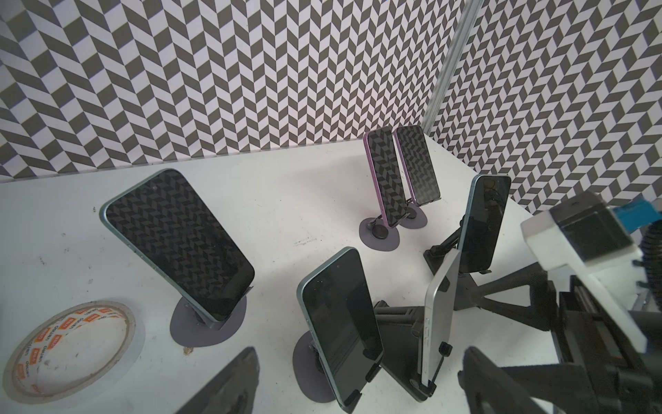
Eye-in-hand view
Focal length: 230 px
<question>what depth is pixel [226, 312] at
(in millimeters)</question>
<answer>Approx. 258 mm.</answer>
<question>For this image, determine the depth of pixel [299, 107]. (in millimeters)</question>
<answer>Approx. 579 mm.</answer>
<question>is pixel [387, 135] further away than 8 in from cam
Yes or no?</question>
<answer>Yes.</answer>
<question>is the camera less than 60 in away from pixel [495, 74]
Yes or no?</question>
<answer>Yes.</answer>
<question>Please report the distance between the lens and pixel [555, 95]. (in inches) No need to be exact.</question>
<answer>Approx. 23 in.</answer>
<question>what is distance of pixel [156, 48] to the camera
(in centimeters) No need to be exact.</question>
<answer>Approx. 39 cm.</answer>
